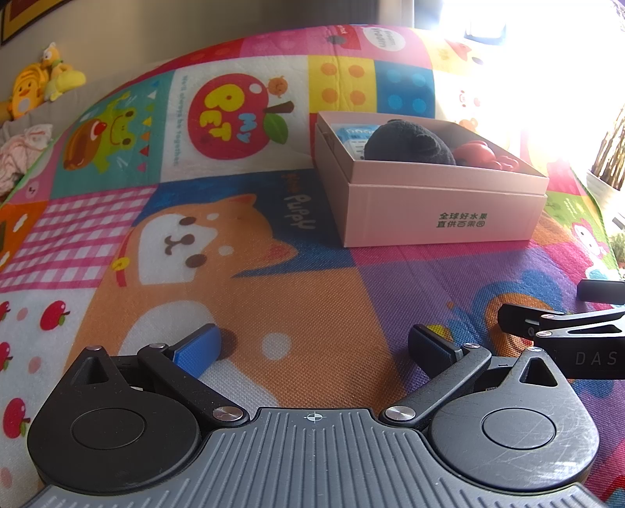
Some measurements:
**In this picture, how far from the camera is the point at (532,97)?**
392mm

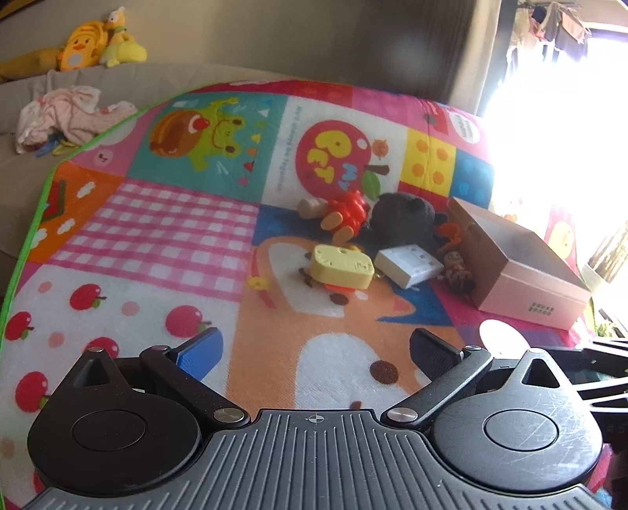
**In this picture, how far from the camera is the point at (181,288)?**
209mm

